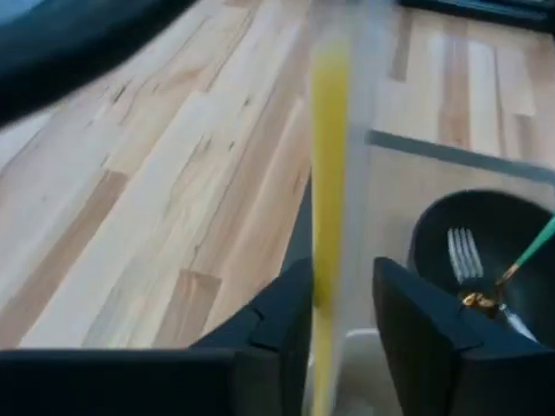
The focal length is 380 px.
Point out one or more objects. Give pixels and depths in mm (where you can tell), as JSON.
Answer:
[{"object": "yellow handle", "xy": [328, 272]}, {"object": "fork", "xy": [465, 254], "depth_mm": 324}, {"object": "green-handled utensil", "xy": [552, 225], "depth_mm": 288}, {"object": "yellow-handled utensil", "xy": [331, 173]}]

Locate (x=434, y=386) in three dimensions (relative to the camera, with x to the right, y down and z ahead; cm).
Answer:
(2.8, 3.2, 6.5)

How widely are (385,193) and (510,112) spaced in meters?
0.24

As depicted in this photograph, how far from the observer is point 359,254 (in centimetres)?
35.4

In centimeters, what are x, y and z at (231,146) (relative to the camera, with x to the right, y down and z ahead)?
(-5.1, -7.0, 43.4)

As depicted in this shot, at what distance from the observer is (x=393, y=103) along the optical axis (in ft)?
1.58

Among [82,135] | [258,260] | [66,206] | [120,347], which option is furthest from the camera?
[82,135]

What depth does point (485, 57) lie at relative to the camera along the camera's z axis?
55.2cm

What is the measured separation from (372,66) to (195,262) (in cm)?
37.4

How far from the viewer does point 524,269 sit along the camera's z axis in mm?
308

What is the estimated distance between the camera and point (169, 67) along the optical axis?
1.695 ft

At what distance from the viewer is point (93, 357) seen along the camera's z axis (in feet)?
0.12

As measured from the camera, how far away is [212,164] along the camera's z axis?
0.42 m

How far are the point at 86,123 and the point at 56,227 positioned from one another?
0.14 meters

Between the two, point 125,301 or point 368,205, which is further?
point 368,205

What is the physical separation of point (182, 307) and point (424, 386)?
0.929 feet

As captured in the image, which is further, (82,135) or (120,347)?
(82,135)

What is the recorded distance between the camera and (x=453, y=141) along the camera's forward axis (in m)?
0.44
